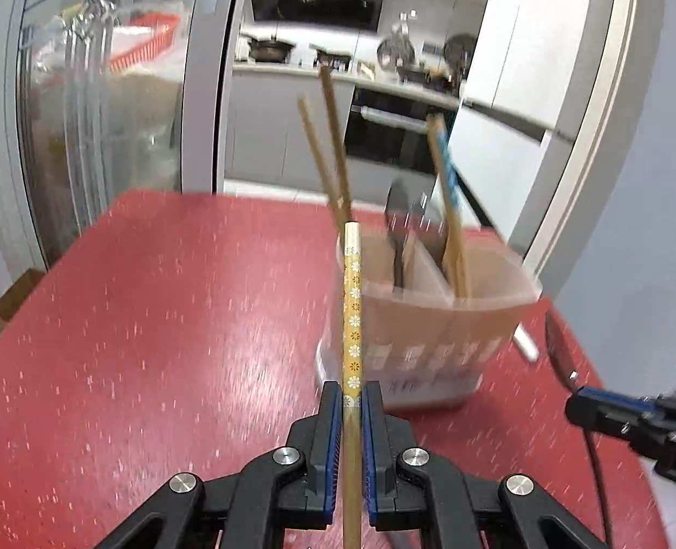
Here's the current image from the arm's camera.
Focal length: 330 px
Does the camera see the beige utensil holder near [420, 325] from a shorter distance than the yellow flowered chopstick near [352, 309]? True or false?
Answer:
false
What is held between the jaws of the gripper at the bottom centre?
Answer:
A chopstick with a flower pattern
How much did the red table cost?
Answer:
The photo can't show what the table cost, so I can't tell.
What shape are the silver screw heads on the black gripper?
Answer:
Round
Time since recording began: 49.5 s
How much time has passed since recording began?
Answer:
49.5 seconds have passed since recording began.
